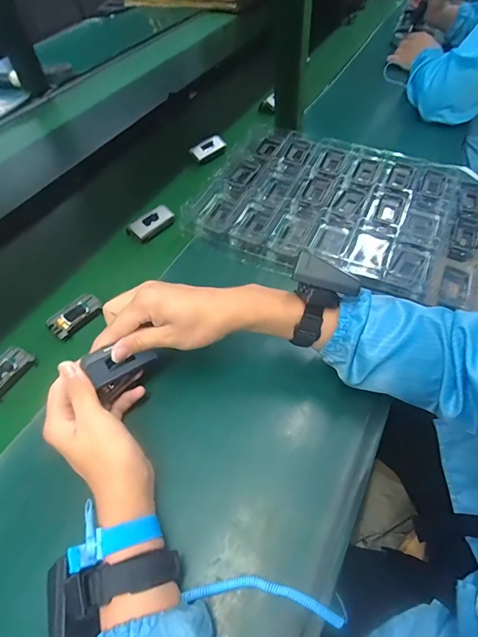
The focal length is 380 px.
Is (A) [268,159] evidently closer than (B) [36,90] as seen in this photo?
Yes

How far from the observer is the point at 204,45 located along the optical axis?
1.261 metres

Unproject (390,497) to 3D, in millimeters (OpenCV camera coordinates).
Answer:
(427, 503, 1027)

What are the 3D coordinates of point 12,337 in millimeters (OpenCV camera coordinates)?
(-634, 55, 1083)

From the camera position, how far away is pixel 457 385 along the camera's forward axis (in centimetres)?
36.8

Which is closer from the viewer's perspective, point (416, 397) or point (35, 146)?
point (416, 397)

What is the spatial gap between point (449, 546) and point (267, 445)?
10.52 inches

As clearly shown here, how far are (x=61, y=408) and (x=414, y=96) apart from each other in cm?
91.3

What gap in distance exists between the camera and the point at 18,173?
1.050 metres

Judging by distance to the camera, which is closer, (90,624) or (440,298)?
(90,624)

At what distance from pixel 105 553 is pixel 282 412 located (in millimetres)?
250

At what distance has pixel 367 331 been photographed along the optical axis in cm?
38.4

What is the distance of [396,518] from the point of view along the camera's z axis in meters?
0.999

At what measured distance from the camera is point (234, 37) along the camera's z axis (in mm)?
1255

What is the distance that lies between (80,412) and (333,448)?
0.287 metres

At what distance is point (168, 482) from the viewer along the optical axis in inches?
15.88

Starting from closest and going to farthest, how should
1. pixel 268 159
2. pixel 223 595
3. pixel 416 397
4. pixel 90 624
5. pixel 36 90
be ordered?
pixel 90 624, pixel 223 595, pixel 416 397, pixel 268 159, pixel 36 90

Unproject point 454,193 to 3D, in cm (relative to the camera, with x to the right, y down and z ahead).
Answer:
(35.9, -20.8, 62.1)

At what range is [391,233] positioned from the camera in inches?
21.94

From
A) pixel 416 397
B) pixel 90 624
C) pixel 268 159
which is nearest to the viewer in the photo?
pixel 90 624

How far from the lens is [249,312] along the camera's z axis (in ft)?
1.269

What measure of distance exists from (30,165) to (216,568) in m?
1.106

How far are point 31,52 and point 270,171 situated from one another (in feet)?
2.255
